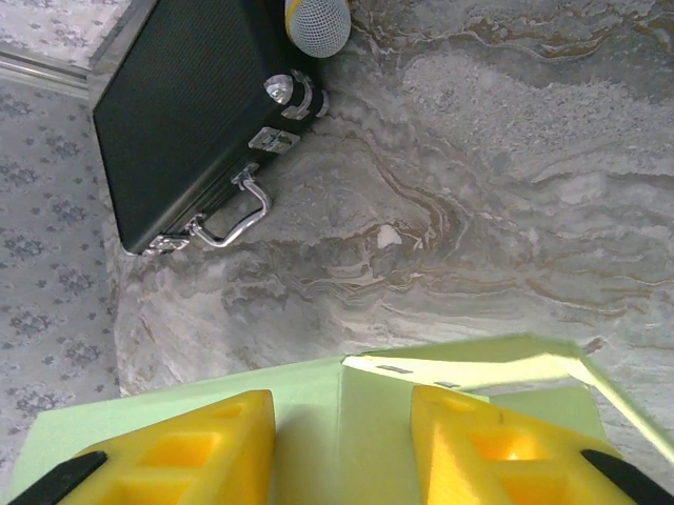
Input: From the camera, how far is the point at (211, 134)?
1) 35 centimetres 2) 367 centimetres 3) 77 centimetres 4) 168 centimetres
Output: 1)
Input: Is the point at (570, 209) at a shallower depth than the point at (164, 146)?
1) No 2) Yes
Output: 2)
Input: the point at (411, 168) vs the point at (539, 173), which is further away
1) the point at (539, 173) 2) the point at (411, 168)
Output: 2)
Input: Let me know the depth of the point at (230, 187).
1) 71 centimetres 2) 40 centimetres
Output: 2)
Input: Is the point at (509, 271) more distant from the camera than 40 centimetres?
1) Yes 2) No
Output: 2)
